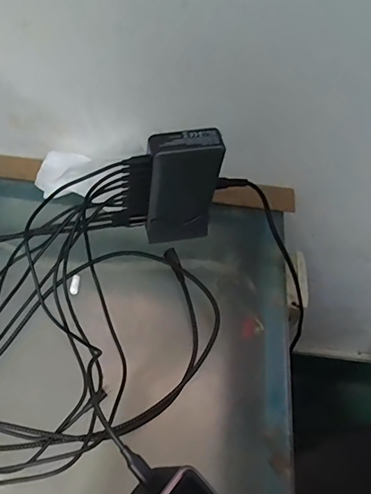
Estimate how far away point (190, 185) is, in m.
0.451
